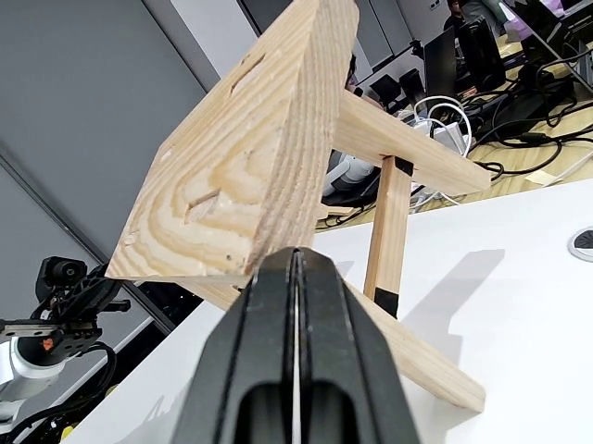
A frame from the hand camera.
[request] How far is the point at [494, 247] from where the picture was taken, in metres? Answer in JSON.
[reply] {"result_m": 0.328}
[request] is the camera less than 0.4 metres away from the point at [537, 396]
Answer in JSON.
[reply] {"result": true}
[request] how far is the point at [494, 362] from the point at [494, 247] in real life
In metres, please. Answer in JSON.
[reply] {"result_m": 0.152}
[request] How much farther from the viewer is the point at [48, 281] than the point at [494, 362], in metres? Answer in JSON.
[reply] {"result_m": 0.057}
[request] Is the point at [439, 326] more in the foreground than the point at [162, 180]? Answer in JSON.
[reply] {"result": false}
[request] How far does the camera sit from the point at [46, 343], in metres? Answer in JSON.
[reply] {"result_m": 0.250}
